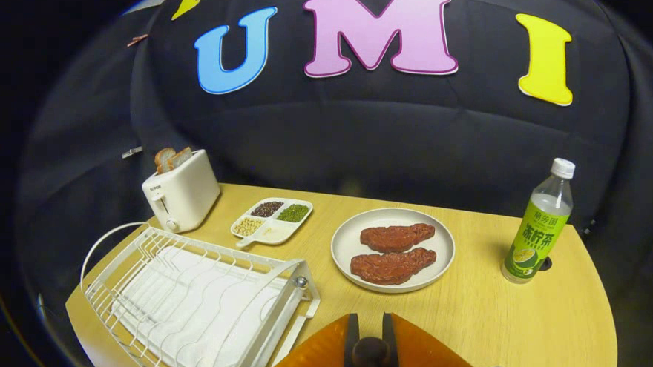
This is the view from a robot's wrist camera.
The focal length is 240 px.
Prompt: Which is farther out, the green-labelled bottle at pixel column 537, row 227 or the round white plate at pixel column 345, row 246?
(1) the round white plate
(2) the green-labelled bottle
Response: 1

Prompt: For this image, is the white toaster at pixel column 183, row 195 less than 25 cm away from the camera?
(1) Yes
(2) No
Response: 2

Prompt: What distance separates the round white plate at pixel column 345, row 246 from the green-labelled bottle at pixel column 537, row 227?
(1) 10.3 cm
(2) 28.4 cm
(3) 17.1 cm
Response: 2

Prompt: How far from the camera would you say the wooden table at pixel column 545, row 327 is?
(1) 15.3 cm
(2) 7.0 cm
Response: 1

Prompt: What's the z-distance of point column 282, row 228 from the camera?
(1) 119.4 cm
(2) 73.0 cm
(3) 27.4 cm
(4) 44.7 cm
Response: 4

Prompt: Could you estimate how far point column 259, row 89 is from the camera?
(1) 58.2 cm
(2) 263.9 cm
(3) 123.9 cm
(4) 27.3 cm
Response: 1

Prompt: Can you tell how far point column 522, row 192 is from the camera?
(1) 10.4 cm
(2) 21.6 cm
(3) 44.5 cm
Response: 3

